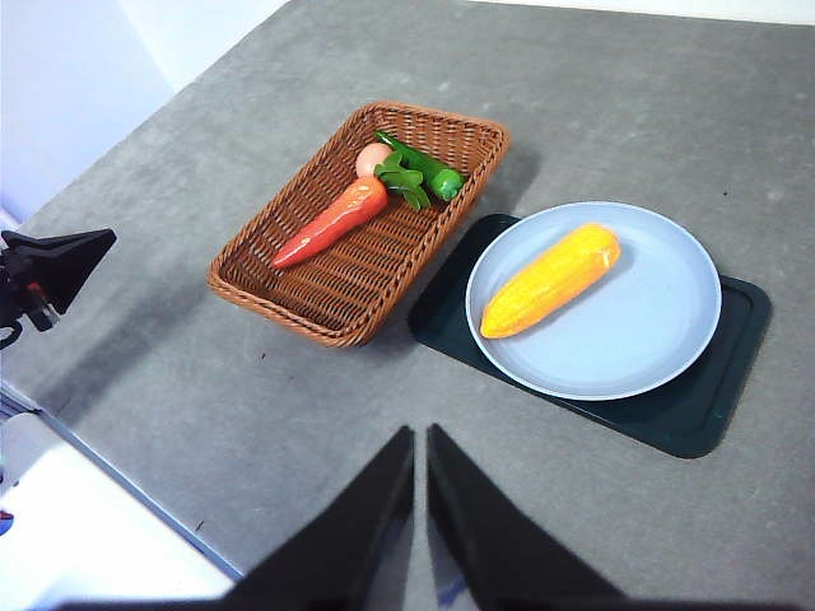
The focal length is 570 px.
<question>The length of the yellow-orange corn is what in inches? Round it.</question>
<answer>5 inches</answer>
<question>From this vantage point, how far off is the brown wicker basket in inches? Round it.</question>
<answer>22 inches</answer>
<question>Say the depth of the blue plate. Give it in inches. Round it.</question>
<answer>18 inches</answer>
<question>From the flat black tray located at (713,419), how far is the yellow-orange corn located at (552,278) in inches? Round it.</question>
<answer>6 inches</answer>
